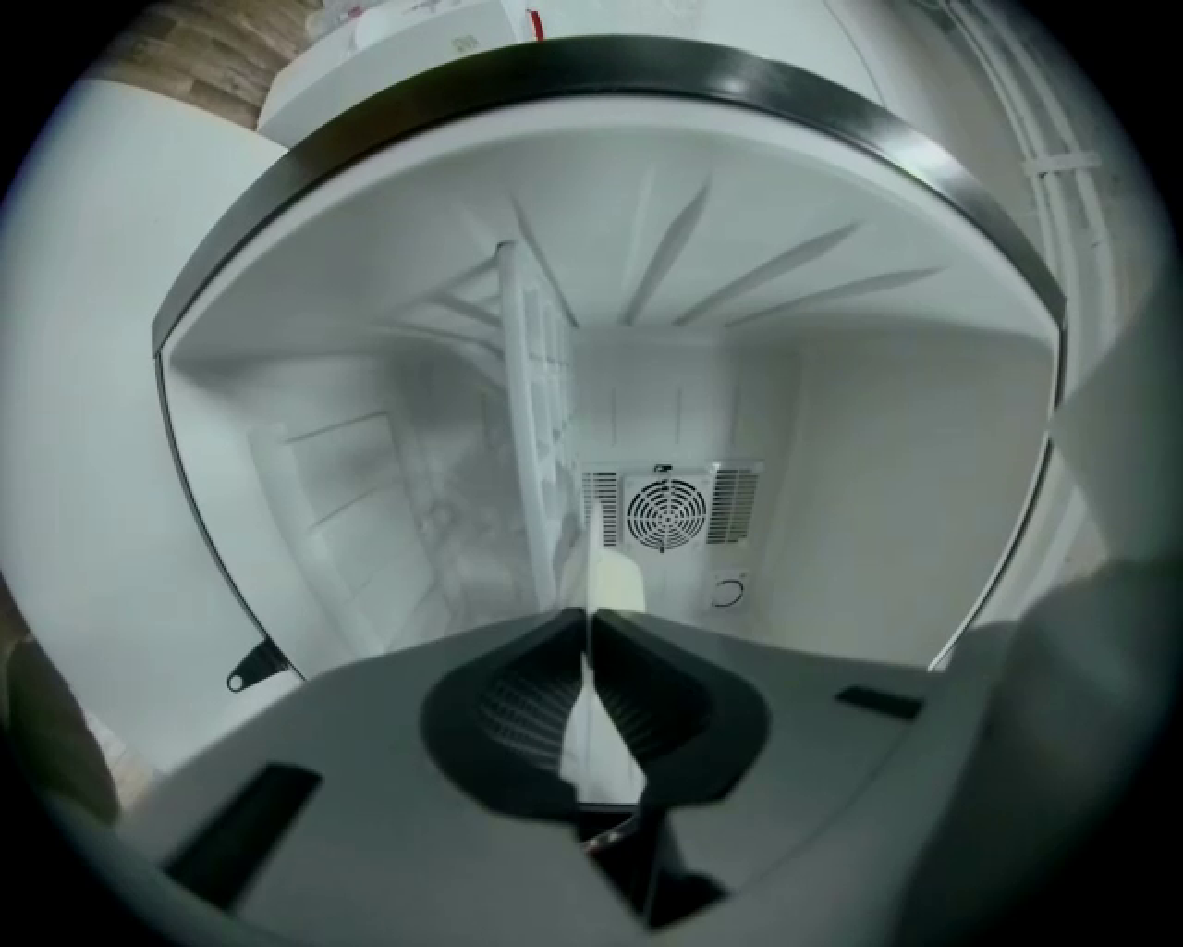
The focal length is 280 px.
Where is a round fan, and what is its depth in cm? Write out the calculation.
Pixel: (668, 511)
Edge pixels: (627, 516), (705, 516)
Size in the image = 705 − 627 = 78 px
Physical size ≈ 8.0 cm
Depth = focal length × physical size ÷ size in the image = 280 × 8.0 ÷ 78 = 28.7 cm
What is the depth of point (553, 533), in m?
0.121
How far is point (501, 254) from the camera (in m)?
0.065
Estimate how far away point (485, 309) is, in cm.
12.1
